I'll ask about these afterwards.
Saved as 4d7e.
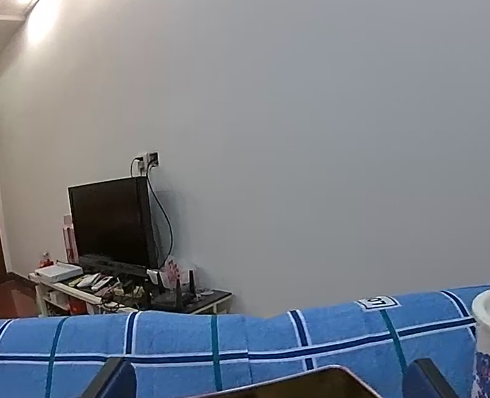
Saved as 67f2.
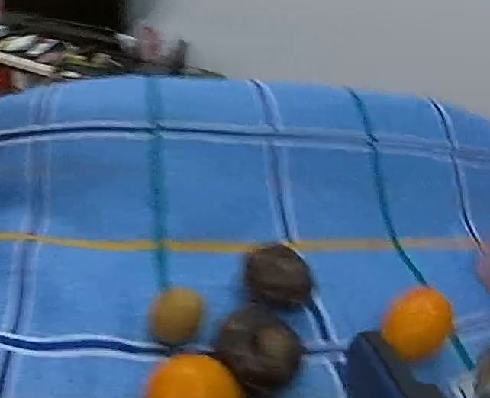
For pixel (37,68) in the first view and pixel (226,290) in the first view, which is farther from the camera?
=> Pixel (37,68) in the first view.
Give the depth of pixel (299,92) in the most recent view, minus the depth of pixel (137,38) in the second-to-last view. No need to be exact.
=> -5 feet.
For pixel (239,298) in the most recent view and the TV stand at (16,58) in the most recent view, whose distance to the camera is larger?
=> The TV stand at (16,58) in the most recent view.
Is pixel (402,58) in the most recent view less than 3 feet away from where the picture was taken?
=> No.
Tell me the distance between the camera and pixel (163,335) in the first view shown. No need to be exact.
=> ~1 foot.
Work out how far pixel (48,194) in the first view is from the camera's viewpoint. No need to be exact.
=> ~9 feet.
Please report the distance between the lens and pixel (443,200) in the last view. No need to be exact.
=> ~1 foot.
